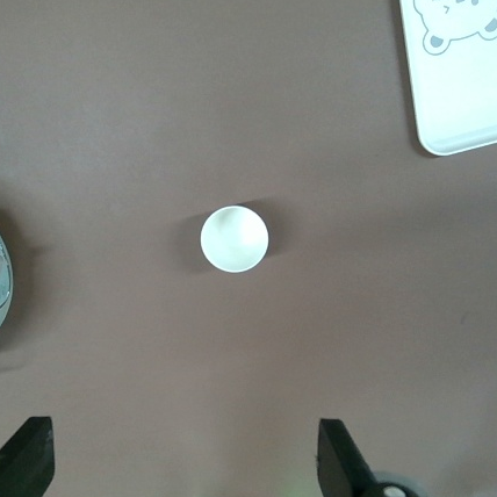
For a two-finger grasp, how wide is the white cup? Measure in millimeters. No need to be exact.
80
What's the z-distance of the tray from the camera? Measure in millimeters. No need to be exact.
523
